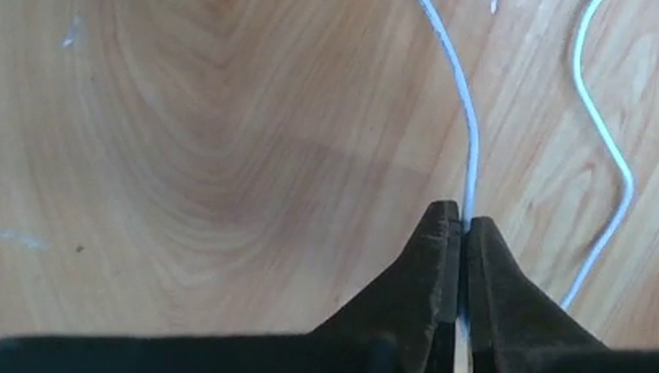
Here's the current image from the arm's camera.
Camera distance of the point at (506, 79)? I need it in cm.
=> Approx. 15.1 cm.
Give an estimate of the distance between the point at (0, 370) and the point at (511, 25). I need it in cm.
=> Approx. 12.7 cm.
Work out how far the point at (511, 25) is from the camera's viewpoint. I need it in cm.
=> Approx. 14.4 cm.
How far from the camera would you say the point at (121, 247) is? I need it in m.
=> Approx. 0.180 m.
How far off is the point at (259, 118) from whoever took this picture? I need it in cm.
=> Approx. 16.0 cm.
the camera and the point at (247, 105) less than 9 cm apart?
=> No.
